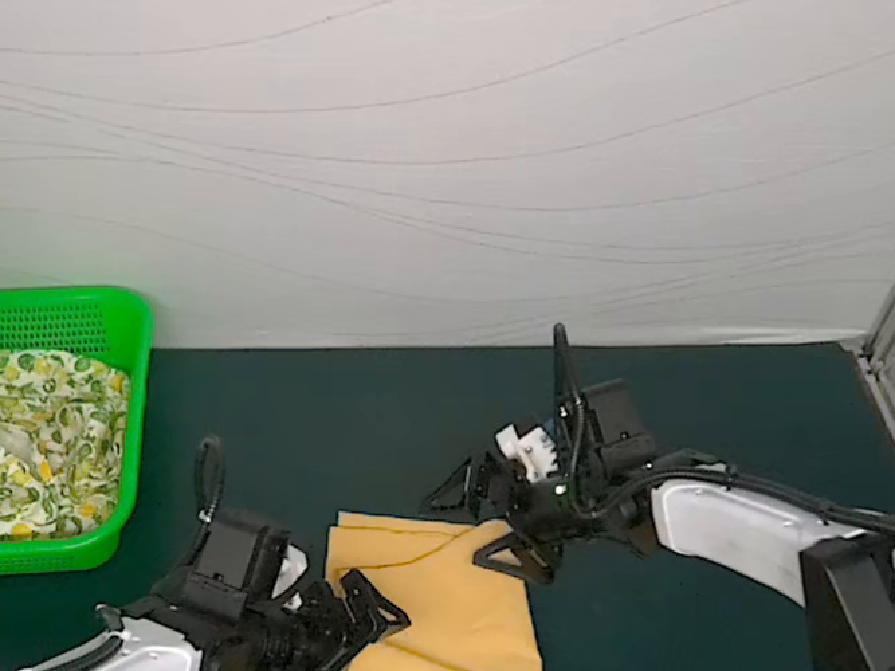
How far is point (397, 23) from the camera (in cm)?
93.8
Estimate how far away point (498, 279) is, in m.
1.199
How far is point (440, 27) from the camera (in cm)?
93.7
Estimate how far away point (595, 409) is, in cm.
81.7
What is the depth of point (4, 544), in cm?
103.0
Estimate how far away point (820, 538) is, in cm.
59.2
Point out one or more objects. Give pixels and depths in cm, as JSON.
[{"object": "floral patterned skirt", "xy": [16, 444], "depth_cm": 108.7}, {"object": "green plastic basket", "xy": [114, 328], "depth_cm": 119.1}]
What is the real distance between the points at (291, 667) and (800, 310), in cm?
82.7
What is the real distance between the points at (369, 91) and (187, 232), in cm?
27.4
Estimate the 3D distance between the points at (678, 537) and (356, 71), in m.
0.553
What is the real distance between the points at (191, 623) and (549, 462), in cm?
39.9
